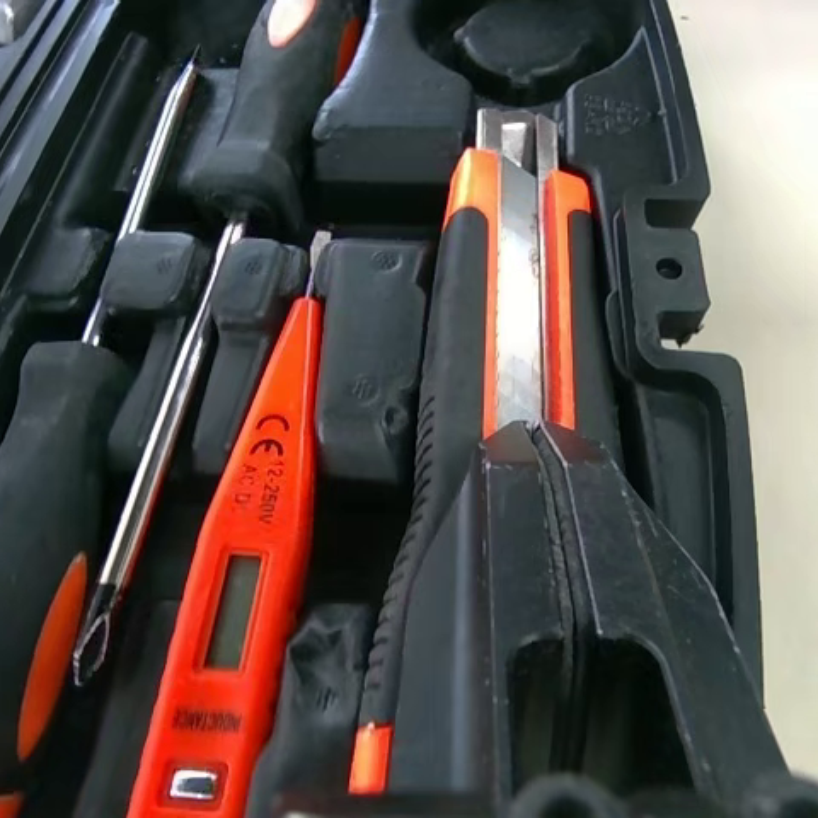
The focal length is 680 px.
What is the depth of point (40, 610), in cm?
10.5
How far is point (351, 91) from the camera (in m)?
0.15
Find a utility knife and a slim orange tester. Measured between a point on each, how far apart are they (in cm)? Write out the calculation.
Utility knife: at (512, 275), depth ≈ 12.2 cm
Slim orange tester: at (239, 580), depth ≈ 10.5 cm
Offset in the image plane ≈ 6.7 cm
Depth offset = 12.2 - 10.5 = 1.7 cm
Distance = sqrt(offset in the image plane^2 + depth offset^2) = sqrt(6.7^2 + 1.7^2) = 6.9 cm
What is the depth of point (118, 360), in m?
0.13
